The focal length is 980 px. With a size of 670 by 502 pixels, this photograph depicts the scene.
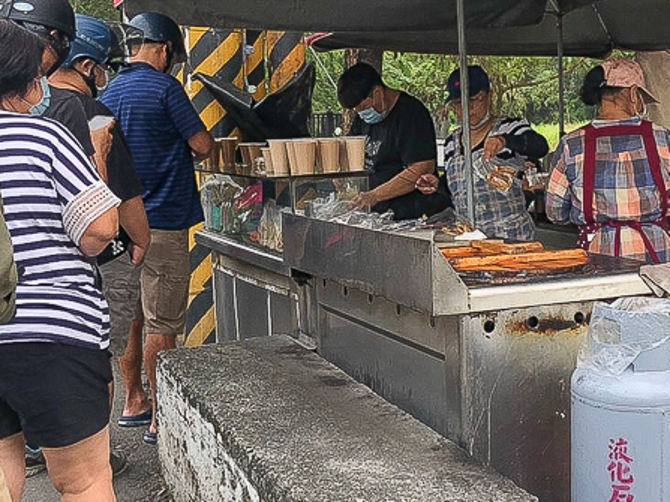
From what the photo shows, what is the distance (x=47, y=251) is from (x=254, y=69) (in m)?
4.47

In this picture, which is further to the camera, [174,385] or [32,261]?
[174,385]

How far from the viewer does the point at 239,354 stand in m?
4.37

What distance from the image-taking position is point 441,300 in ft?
9.70

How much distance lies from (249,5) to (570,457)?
3096 mm

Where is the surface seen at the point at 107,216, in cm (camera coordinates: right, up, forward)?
(-63, 10, 281)

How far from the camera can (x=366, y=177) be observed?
564 centimetres

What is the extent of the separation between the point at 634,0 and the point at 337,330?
4.10m

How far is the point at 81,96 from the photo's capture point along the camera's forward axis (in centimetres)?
405

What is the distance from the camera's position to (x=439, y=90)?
23.0 metres

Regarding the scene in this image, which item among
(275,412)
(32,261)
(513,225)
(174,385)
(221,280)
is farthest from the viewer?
(221,280)

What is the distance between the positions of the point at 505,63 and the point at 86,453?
722 inches

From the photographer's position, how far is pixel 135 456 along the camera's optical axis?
16.8ft

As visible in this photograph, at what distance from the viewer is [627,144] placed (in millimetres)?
4100

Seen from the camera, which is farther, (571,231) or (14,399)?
(571,231)

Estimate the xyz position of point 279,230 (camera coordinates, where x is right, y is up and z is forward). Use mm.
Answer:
(-279, 109, 5082)

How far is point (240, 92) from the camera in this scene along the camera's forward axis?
19.7 feet

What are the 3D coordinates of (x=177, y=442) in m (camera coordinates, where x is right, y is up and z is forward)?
(-0.64, -0.79, 4.16)

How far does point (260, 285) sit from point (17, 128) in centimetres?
283

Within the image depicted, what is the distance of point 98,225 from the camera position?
2.79m

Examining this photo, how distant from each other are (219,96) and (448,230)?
2.40 metres

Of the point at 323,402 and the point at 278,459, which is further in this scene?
the point at 323,402

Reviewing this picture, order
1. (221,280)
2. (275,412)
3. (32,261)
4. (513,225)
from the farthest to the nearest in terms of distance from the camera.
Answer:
1. (221,280)
2. (513,225)
3. (275,412)
4. (32,261)
